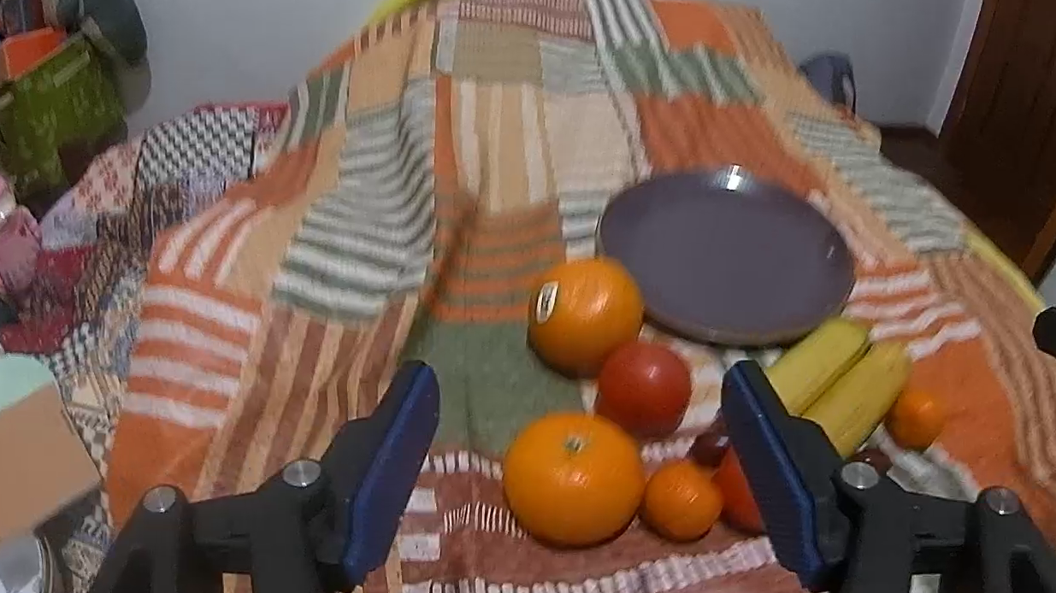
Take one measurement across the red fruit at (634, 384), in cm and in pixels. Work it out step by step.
True size ≈ 4.8 cm
Edge pixels: (601, 369), (686, 407)
Size in pixels = √((686 - 601)² + (407 - 369)²) = 93 px
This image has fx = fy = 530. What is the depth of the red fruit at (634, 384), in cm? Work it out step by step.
Distance from the camera = focal length · true size / size in pixels = 530 · 4.8 / 93 = 27.4 cm
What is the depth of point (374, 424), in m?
0.09
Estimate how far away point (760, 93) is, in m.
0.63
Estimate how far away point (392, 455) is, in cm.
8.4
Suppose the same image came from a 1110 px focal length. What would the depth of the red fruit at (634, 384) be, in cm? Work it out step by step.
Distance from the camera = focal length · true size / size in pixels = 1110 · 4.8 / 93 = 57.3 cm
